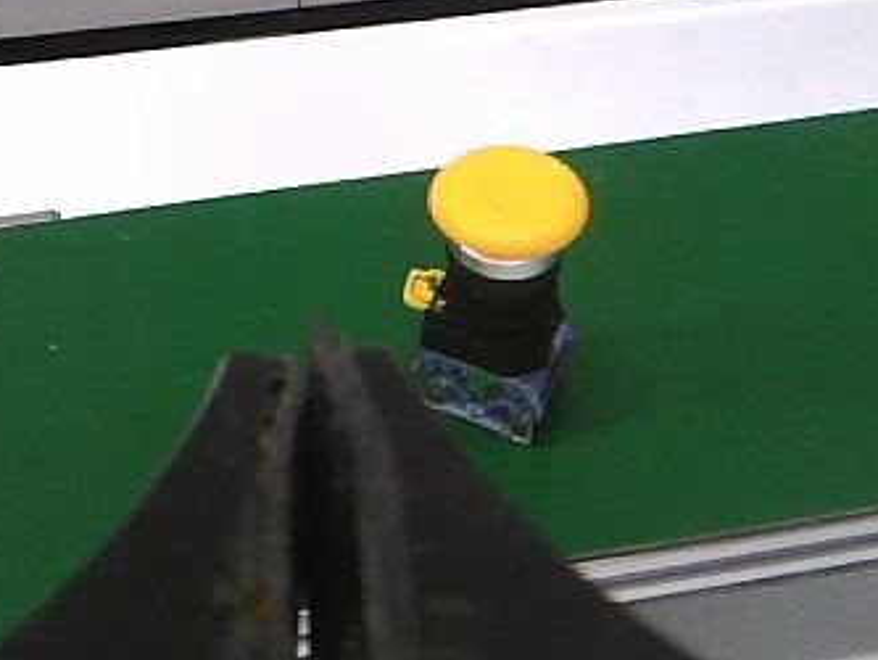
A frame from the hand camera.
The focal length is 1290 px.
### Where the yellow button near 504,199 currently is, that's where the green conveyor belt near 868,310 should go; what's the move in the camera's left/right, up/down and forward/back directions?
11.4 centimeters to the left, 3.5 centimeters up and 6.2 centimeters back.

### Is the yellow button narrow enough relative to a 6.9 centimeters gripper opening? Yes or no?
Yes.

